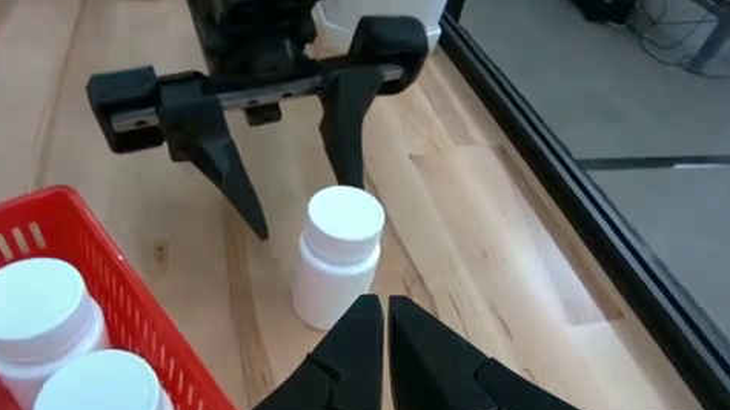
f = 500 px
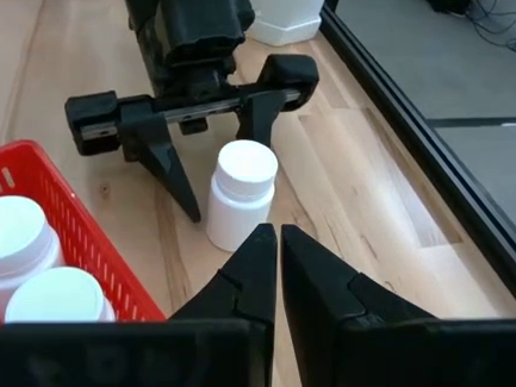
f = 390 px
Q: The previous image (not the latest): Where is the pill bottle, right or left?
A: left
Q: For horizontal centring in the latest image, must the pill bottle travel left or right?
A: right
